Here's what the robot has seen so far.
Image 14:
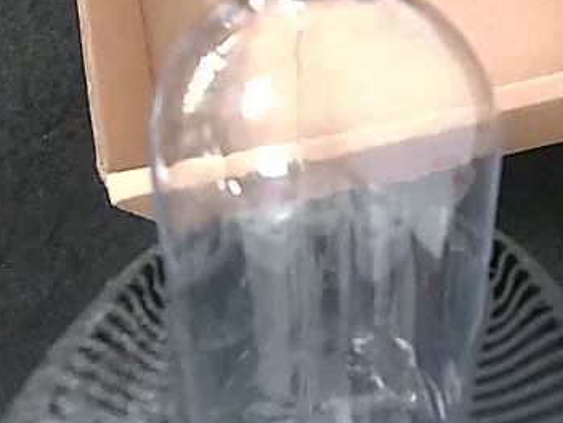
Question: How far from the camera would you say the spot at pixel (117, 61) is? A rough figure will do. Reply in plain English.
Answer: The spot at pixel (117, 61) lies at roughly 209 millimeters from the camera.

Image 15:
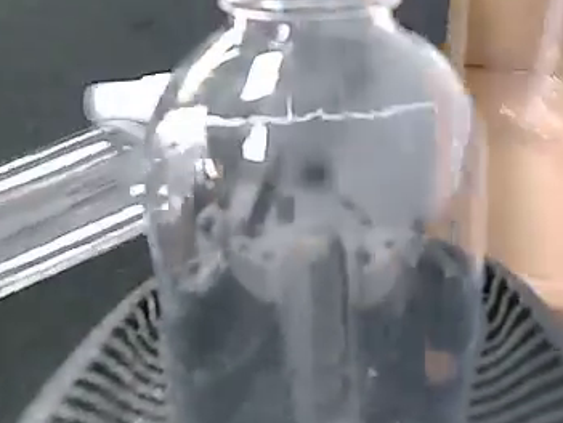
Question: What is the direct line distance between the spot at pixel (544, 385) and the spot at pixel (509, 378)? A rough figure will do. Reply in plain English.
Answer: A straight line from the spot at pixel (544, 385) to the spot at pixel (509, 378) would be 7 millimeters long.

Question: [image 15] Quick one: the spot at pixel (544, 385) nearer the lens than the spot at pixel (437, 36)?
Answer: yes

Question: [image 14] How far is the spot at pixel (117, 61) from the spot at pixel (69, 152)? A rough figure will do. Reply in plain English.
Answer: Between the spot at pixel (117, 61) and the spot at pixel (69, 152), the distance is 41 millimeters.

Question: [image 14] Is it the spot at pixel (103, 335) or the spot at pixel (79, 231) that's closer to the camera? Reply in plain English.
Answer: Comparing how far the spot at pixel (103, 335) and the spot at pixel (79, 231) are from the camera, the nearer is the spot at pixel (103, 335).

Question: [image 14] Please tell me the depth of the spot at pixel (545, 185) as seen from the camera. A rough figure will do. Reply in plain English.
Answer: The photo places the spot at pixel (545, 185) at a depth of 215 millimeters.

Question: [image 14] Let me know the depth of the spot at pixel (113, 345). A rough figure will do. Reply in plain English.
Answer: The spot at pixel (113, 345) lies at roughly 101 millimeters from the camera.

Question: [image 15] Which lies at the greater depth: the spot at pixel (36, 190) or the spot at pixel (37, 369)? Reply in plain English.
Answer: Out of the spot at pixel (36, 190) and the spot at pixel (37, 369), the one further from the camera is the spot at pixel (36, 190).

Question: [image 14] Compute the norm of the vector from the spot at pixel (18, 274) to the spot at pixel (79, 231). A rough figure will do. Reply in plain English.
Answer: Measured in 3D, the distance from the spot at pixel (18, 274) to the spot at pixel (79, 231) is 21 millimeters.

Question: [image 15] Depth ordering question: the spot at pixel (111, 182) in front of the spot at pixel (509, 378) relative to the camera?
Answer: no

